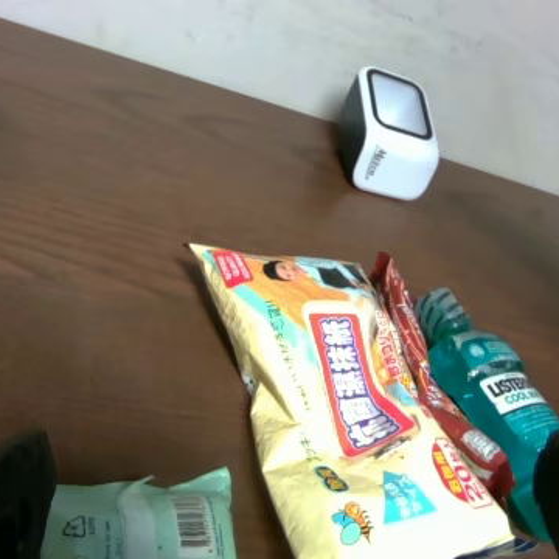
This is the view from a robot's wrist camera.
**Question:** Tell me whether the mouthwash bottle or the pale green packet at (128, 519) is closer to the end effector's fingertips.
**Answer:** the pale green packet

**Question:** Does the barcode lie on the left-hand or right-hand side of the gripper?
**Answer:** left

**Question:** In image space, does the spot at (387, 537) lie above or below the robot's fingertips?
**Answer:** below

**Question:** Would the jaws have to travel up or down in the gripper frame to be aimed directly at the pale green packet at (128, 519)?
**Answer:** down

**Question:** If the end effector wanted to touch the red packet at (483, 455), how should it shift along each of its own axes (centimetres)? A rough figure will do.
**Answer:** 11 cm to the right; 14 cm down; 14 cm forward

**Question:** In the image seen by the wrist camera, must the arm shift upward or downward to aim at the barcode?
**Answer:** down

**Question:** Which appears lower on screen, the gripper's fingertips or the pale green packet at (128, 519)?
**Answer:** the pale green packet at (128, 519)

